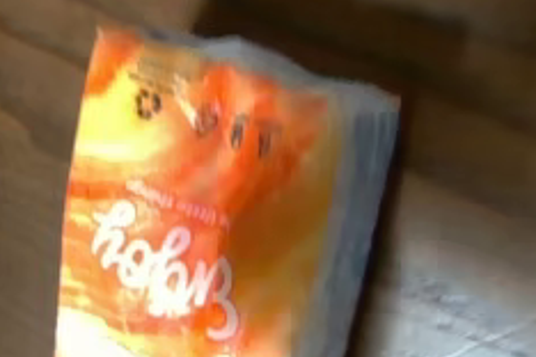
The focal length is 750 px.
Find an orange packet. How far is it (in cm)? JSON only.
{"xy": [232, 152], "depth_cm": 11.1}
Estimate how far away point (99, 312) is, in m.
0.127
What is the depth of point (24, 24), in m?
0.178
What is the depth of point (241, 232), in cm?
11.2
